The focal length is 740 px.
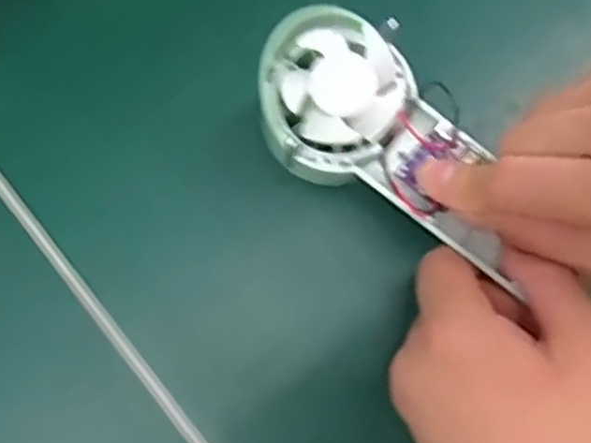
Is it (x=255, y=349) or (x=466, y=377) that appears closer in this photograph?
(x=466, y=377)

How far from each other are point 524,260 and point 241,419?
135mm

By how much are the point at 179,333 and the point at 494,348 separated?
0.144 meters

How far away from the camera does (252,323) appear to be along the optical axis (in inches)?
13.02

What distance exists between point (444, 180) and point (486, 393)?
0.273ft

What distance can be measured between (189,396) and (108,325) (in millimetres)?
47

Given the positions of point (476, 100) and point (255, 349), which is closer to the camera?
point (255, 349)

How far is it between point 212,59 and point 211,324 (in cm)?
22.2

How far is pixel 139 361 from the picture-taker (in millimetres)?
311

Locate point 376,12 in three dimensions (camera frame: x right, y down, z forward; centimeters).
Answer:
(5.8, -15.0, 53.5)

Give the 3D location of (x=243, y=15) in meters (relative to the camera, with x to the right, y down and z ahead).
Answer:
(-0.036, -0.142, 0.510)

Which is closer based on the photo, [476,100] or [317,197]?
[317,197]

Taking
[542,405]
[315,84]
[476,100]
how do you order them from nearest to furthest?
[542,405]
[315,84]
[476,100]

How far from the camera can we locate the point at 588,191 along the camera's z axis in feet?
0.788

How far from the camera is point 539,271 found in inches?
11.24

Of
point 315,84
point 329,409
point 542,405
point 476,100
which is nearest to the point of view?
point 542,405

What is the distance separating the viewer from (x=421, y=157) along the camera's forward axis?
1.008 feet

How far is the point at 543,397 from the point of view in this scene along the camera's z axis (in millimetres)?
246

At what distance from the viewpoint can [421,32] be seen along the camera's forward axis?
1.789 ft

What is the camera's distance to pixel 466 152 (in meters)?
0.304

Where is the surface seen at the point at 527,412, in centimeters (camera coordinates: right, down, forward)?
(7.7, 6.3, 24.6)

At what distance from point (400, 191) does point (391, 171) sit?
0.012 metres

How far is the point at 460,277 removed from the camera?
28.1 cm
